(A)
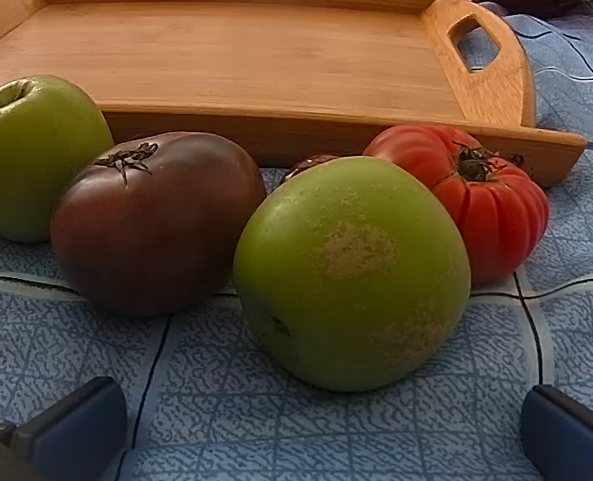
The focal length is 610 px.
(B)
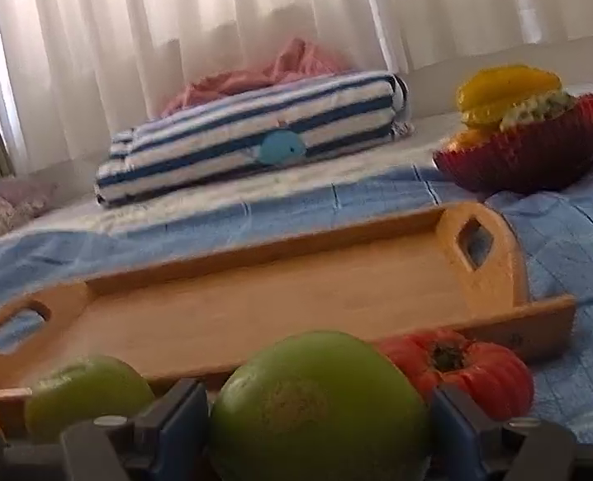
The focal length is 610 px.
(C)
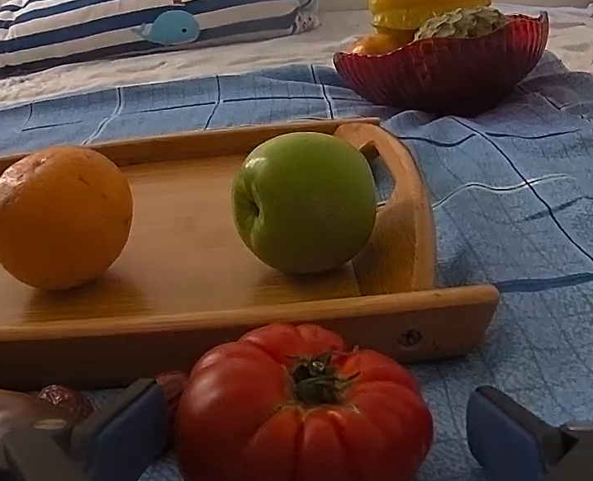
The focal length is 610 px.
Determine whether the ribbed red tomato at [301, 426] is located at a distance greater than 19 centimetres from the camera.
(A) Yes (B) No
B
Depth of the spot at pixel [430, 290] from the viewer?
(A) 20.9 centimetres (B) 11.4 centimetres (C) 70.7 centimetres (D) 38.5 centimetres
A
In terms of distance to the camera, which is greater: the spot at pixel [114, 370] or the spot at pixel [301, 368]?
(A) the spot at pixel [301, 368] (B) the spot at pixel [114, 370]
B
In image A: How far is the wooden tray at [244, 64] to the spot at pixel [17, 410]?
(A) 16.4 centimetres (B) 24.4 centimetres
B
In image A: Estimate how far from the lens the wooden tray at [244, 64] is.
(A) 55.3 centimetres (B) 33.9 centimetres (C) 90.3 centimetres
B
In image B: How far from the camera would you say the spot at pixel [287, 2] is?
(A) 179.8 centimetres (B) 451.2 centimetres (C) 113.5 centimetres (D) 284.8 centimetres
A
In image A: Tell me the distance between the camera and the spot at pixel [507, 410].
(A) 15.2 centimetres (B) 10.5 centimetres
A
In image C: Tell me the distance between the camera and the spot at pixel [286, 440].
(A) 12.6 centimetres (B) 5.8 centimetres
A
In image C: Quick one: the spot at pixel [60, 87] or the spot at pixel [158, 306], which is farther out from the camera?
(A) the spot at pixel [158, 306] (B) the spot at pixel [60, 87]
B
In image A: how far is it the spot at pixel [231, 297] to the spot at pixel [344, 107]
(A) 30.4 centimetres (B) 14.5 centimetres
B
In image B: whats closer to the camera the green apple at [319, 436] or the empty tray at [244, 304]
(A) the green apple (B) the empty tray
A
